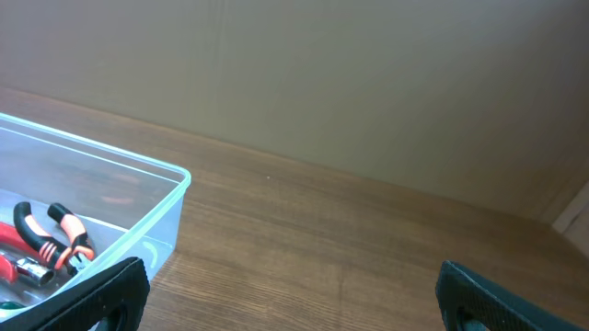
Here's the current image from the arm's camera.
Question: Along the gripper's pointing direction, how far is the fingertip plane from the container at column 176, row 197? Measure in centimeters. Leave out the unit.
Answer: 15.8

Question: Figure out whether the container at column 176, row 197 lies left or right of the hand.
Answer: left

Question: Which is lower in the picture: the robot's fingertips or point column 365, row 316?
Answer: point column 365, row 316

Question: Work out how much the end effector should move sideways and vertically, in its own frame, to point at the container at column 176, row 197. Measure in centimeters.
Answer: left 10.4, then down 6.6

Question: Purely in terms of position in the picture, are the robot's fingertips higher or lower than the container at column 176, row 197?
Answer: lower

